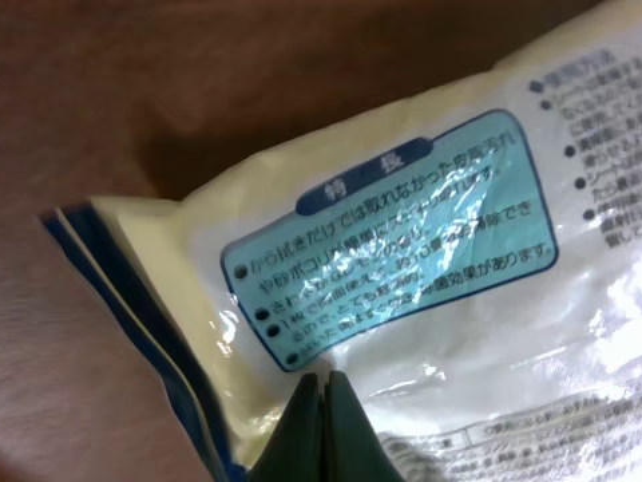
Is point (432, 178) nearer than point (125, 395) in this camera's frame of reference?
Yes

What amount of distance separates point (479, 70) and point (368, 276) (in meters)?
0.064

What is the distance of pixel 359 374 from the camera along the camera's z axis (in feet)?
0.289

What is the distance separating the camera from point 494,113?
0.256 ft

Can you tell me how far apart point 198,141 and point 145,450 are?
8.1 centimetres

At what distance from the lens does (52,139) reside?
0.308ft

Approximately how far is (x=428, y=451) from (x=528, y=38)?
4.05 inches

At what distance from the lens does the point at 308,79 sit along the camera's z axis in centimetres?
10.1

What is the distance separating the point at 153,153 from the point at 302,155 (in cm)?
3.8

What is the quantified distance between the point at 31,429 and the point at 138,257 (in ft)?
0.205

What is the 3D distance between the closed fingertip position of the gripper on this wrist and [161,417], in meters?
0.047

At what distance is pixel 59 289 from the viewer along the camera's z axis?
0.331ft

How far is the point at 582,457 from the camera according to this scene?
96 mm

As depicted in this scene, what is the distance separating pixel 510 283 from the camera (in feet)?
0.272

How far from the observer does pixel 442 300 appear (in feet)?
0.276

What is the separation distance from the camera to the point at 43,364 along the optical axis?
10.4 centimetres

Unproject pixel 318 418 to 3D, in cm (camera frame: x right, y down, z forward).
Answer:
(0.0, 3.0, 7.3)

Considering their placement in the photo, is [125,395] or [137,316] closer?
[137,316]

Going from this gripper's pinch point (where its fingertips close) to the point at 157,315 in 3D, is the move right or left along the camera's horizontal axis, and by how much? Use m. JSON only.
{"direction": "left", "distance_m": 0.032}

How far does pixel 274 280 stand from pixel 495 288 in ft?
0.139

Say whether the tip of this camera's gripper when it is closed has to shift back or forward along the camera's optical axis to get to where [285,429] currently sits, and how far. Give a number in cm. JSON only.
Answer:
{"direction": "back", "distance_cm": 2.7}

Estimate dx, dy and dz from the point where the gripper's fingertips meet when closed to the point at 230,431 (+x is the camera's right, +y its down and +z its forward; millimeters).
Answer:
(-19, 6, -4)

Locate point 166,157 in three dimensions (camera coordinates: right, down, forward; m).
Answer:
(-0.035, -0.019, 0.099)

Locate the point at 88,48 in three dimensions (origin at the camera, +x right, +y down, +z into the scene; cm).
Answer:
(-4.9, -4.0, 9.1)
